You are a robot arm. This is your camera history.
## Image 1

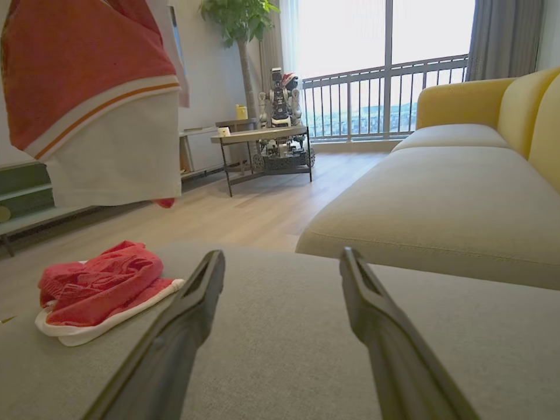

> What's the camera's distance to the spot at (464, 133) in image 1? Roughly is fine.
1.8 m
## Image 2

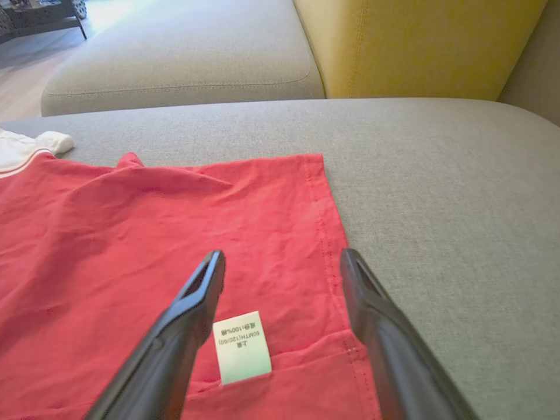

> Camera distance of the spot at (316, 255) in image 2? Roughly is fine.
0.2 m
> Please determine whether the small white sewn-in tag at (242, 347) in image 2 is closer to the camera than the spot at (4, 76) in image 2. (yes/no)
yes
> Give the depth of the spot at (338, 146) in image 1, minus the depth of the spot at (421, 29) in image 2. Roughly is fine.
3.5 m
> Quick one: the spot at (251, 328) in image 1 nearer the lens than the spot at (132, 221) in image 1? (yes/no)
yes
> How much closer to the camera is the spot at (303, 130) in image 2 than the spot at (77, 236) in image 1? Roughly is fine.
1.6 m
